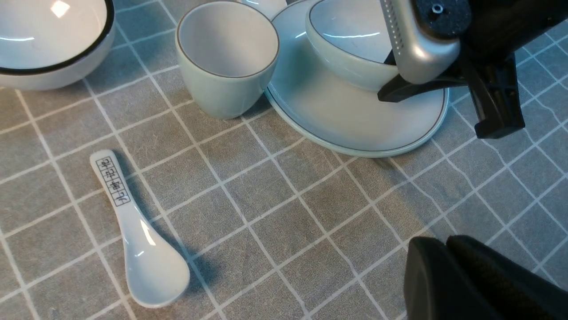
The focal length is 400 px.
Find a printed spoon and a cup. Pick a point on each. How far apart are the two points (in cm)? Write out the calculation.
Printed spoon: at (156, 268), depth ≈ 26.8 cm
Cup: at (227, 41), depth ≈ 31.7 cm
Offset across the image ≈ 17.1 cm
Depth offset = 31.7 - 26.8 = 4.9 cm
Total distance = √(offset across the image² + depth offset²) = √(17.1² + 4.9²) = 17.8 cm
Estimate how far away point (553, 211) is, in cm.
36.5
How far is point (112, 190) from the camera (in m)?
0.290
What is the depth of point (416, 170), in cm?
35.7
